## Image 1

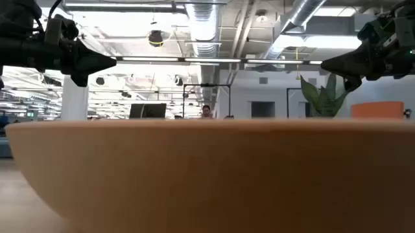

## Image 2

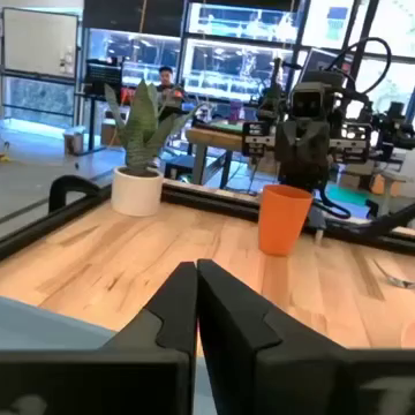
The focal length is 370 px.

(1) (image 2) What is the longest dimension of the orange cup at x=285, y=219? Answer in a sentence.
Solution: The estimated length of the orange cup at x=285, y=219 is 11.6 cm.
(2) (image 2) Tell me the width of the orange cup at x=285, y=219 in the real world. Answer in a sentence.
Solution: The orange cup at x=285, y=219 has a width of 6.9 cm.
